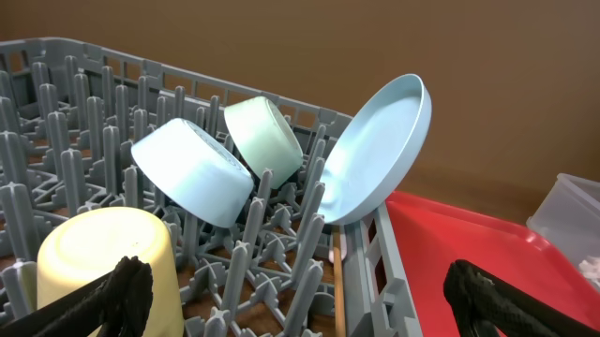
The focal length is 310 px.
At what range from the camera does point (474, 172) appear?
2.229 feet

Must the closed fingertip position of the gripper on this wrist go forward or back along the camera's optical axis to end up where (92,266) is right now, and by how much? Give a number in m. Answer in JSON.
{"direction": "forward", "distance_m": 0.042}

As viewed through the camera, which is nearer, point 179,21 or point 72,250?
point 72,250

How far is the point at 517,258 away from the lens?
435 millimetres

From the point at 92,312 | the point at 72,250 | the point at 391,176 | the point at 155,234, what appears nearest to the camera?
the point at 92,312

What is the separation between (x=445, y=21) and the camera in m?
0.53

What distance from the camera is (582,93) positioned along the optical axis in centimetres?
58.7

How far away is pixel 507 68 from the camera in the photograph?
0.57m

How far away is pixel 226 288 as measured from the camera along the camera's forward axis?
0.717ft

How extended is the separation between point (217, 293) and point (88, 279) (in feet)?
0.48

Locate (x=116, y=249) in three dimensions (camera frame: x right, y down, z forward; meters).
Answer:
(-0.090, 0.039, 0.148)

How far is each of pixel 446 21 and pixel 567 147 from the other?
15.67 inches

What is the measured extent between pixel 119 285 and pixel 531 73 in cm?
72.2

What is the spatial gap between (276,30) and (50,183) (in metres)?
0.41

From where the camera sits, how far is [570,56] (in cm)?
55.4

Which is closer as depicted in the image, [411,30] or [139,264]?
[139,264]

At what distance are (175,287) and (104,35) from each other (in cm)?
56.2

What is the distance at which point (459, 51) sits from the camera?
55.2 cm

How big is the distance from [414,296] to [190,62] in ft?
1.75

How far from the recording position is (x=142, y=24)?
53.9cm

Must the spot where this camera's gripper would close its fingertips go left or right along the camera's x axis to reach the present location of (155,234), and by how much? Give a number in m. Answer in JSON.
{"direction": "left", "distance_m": 0.077}

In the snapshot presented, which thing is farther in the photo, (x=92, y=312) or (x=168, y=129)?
(x=168, y=129)

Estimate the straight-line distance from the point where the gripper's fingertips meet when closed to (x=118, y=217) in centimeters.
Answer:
12.1

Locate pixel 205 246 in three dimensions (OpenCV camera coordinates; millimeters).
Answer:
(-91, 75, 292)

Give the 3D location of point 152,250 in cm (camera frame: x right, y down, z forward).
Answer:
(-7.5, 4.1, 15.4)

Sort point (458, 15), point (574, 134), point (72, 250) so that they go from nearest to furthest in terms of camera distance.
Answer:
point (72, 250) → point (458, 15) → point (574, 134)

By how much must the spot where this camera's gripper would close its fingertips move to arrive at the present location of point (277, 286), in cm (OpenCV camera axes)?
(-1.9, 7.2, 17.6)
